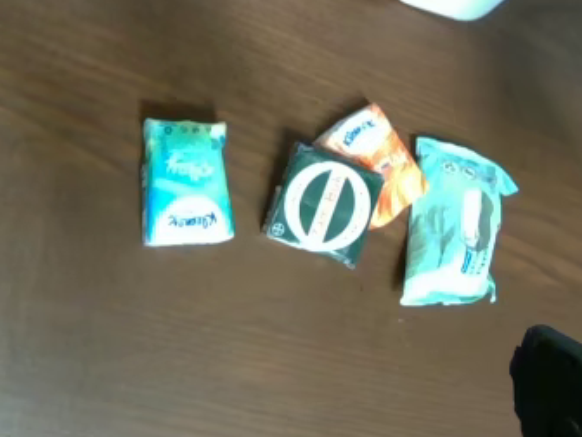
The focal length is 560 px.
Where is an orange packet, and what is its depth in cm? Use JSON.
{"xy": [361, 139], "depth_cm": 38.9}
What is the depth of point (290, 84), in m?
0.411
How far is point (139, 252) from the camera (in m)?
0.347
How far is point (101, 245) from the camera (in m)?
0.340
